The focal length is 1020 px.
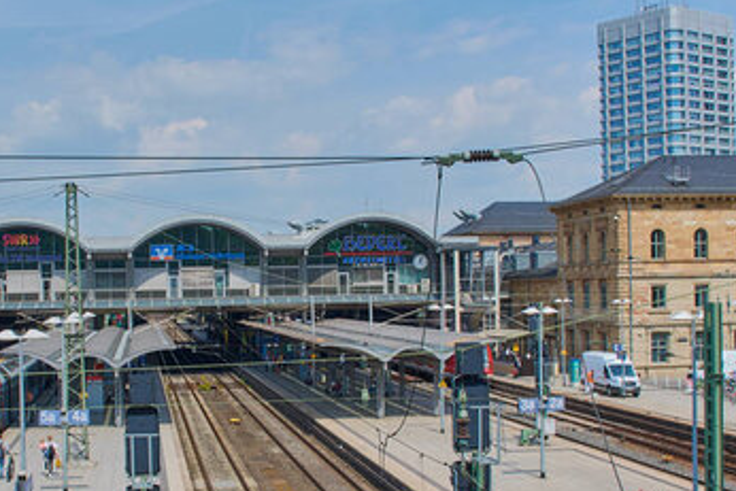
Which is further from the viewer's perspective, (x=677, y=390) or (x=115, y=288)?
(x=115, y=288)

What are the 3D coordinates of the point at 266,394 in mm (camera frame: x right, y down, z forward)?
(-5515, 8120, 55291)

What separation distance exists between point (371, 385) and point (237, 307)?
49.5 ft

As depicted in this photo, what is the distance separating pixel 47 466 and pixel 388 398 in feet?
74.4

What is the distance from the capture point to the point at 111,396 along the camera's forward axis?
49.9 metres

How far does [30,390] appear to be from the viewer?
54.9m

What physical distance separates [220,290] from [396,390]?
733 inches

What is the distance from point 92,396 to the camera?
1690 inches

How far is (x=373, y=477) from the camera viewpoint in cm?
2972

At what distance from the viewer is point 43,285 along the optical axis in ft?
217

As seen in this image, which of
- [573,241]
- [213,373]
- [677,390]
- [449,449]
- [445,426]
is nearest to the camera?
[449,449]

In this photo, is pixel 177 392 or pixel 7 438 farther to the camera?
pixel 177 392

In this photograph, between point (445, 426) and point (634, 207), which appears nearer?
point (445, 426)

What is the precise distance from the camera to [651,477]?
29.1 meters

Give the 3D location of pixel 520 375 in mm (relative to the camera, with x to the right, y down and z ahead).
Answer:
(8976, 7682, 60355)

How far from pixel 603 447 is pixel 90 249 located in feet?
133

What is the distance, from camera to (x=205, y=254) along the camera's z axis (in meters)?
67.7

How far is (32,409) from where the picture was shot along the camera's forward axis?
45418mm

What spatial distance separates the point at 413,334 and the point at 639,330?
687 inches

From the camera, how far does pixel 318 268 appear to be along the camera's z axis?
2729 inches

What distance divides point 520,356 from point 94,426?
1206 inches

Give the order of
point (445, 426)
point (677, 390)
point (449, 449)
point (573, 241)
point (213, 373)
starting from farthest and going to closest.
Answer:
point (213, 373), point (573, 241), point (677, 390), point (445, 426), point (449, 449)

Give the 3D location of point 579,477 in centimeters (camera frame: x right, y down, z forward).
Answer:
(602, 660, 2891)
